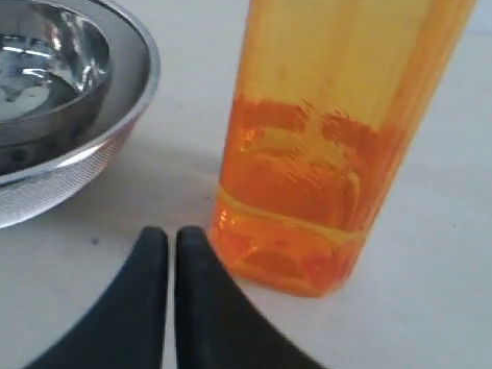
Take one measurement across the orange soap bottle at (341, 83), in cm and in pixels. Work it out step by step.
Physical span ≈ 6.9 cm
Opposite edges: (240, 64), (429, 101)
Apparent span = sqrt((429 - 240)^2 + (101 - 64)^2) = 193 px
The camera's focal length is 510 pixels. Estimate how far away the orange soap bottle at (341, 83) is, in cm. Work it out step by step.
Distance = focal length * physical span / apparent span = 510 * 6.9 / 193 = 18.2 cm
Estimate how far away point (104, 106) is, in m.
0.291
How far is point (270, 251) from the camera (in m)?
0.248
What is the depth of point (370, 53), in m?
0.179
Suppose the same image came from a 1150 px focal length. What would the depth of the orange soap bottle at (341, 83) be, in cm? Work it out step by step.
Distance = focal length * physical span / apparent span = 1150 * 6.9 / 193 = 41.1 cm
